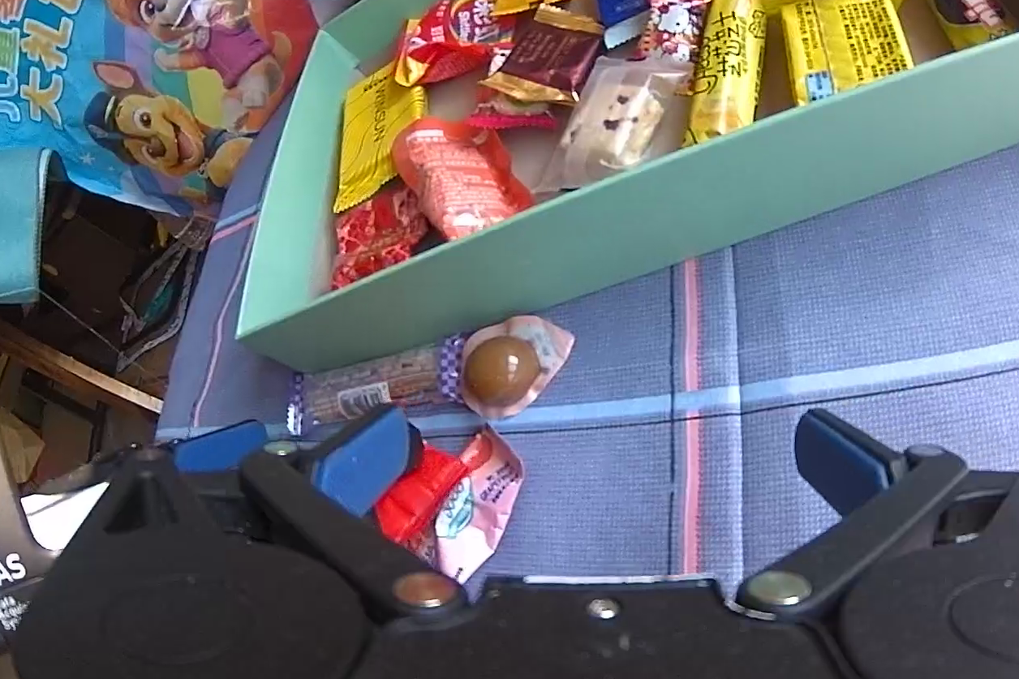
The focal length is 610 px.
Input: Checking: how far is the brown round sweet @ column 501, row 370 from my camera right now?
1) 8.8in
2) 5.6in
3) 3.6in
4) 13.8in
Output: 1
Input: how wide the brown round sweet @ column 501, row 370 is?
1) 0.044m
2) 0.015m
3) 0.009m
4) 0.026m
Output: 4
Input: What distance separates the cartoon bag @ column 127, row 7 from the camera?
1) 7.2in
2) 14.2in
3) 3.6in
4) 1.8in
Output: 2
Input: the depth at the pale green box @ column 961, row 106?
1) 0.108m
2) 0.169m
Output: 2
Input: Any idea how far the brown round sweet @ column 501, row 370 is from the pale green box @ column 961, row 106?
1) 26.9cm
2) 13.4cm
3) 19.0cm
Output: 3
